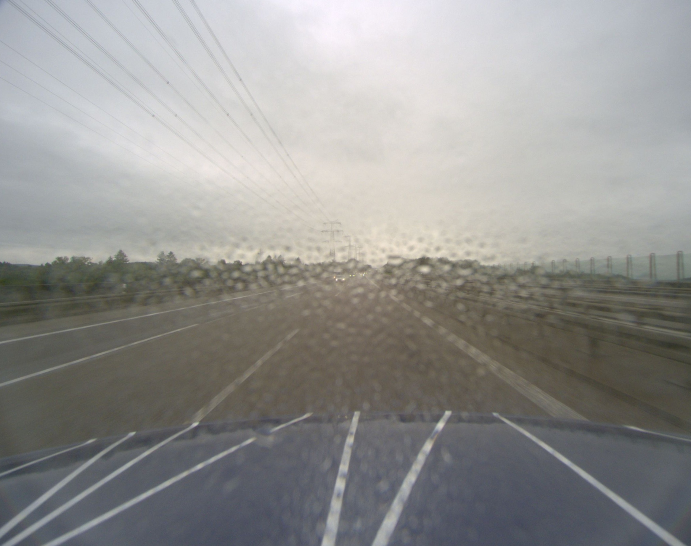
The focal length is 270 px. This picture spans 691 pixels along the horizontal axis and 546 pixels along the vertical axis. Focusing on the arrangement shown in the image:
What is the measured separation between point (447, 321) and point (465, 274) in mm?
60979

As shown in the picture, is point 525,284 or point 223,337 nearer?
point 223,337

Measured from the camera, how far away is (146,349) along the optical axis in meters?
6.70

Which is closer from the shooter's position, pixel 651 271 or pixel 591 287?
pixel 651 271

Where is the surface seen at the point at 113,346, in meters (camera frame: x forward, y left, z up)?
(7.14, 5.90, -1.87)

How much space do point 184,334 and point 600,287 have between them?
3529 centimetres

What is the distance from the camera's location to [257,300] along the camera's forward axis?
18686 mm

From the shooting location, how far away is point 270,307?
14960 millimetres

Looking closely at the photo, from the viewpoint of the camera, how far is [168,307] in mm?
16427

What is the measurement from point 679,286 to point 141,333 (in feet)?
114

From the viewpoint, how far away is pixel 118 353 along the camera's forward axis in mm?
6417

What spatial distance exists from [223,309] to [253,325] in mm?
6038

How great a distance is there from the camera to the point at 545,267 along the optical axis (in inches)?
1429

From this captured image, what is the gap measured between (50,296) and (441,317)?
60.6 feet

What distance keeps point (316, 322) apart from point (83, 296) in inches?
577

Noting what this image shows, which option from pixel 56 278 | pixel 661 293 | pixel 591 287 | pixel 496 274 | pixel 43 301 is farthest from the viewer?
pixel 56 278

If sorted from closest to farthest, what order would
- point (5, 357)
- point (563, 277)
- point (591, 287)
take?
1. point (5, 357)
2. point (591, 287)
3. point (563, 277)

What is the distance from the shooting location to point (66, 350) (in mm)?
6921

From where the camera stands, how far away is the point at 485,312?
7.36 metres

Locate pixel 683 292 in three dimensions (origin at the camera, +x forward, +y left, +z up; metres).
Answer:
(18.96, -25.32, -1.43)

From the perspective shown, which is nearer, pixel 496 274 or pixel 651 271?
pixel 651 271

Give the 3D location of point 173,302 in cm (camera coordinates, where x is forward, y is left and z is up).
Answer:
(1992, 1228, -209)

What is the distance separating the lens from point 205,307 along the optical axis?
1605 centimetres
